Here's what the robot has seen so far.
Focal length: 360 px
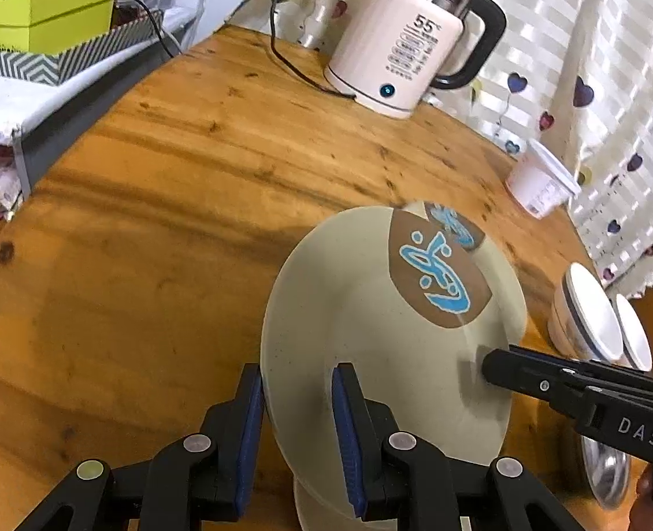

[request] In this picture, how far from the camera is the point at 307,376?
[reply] The point at 307,376 sits about 125 millimetres away.
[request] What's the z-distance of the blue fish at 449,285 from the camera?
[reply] About 187 millimetres.
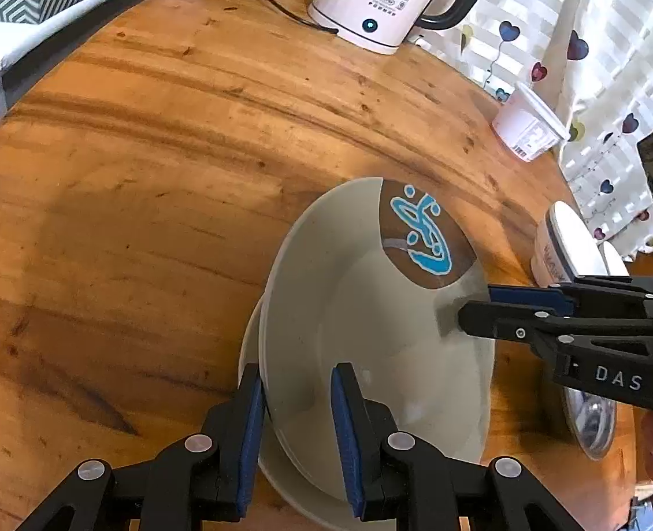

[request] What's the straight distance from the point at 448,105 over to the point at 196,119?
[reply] Looks like 363 millimetres.
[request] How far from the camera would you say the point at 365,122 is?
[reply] About 309 millimetres.
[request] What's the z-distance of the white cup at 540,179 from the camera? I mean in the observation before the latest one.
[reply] Close to 449 millimetres.
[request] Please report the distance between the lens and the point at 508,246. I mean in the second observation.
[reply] Around 324 millimetres.
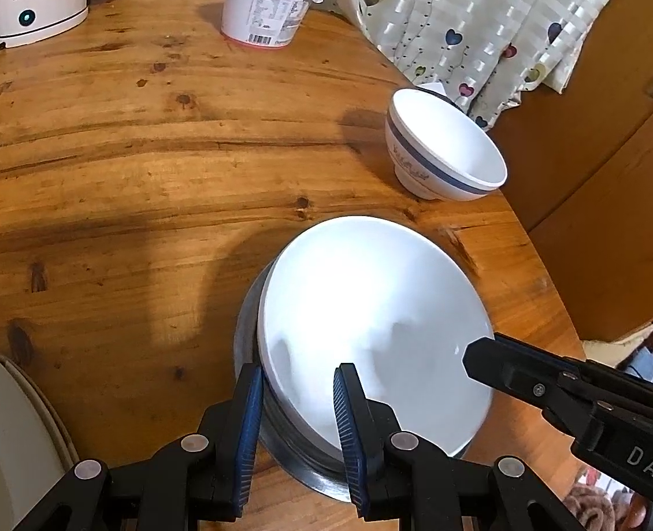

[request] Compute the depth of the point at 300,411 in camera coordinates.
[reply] Roughly 111 millimetres from the viewpoint.
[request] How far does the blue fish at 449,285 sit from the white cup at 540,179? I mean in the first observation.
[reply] I'd say 390 millimetres.
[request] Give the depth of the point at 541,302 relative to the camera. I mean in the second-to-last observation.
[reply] That's 174 millimetres.
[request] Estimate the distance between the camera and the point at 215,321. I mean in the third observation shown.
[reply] 174 millimetres.
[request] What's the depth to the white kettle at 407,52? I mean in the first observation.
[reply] That's 389 millimetres.
